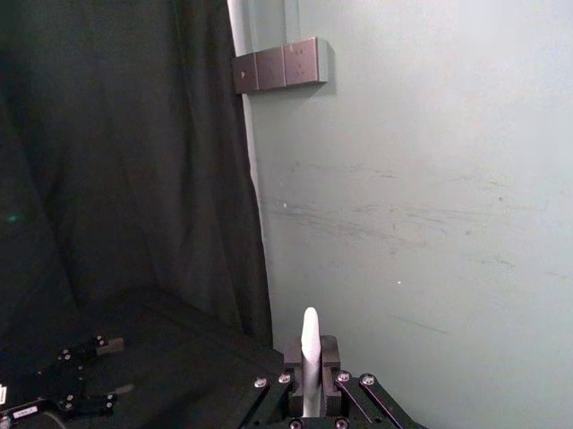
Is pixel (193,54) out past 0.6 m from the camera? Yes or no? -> Yes.
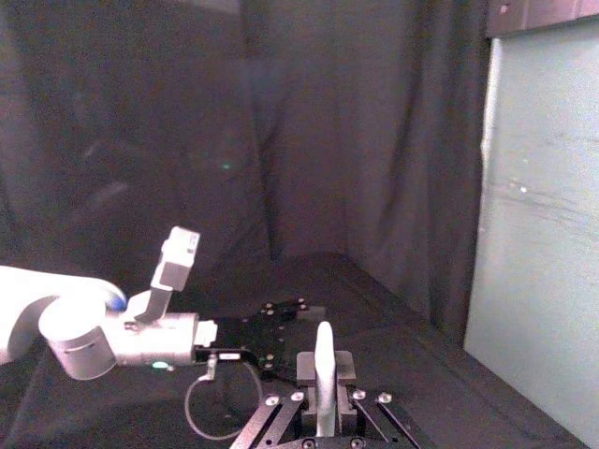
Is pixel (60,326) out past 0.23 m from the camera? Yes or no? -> Yes.
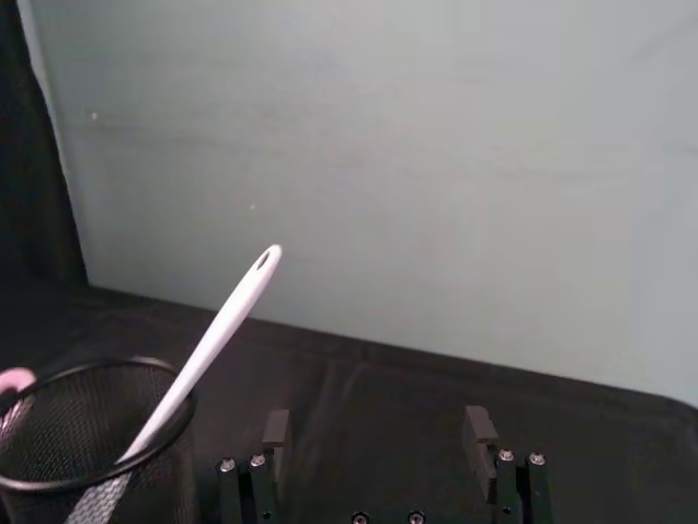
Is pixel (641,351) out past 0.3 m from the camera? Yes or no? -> Yes.
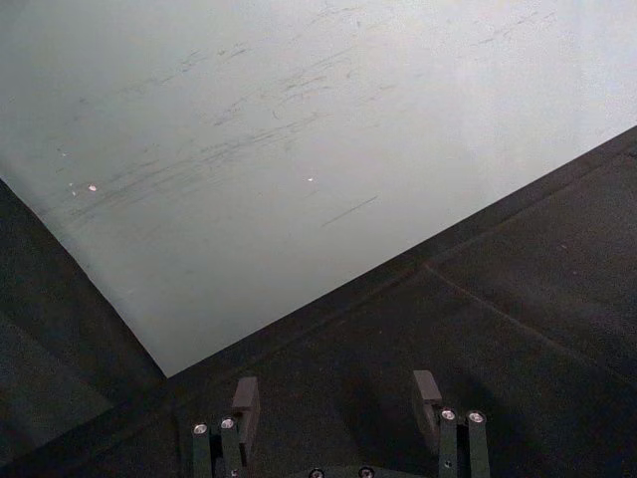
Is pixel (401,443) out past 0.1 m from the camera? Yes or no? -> Yes.
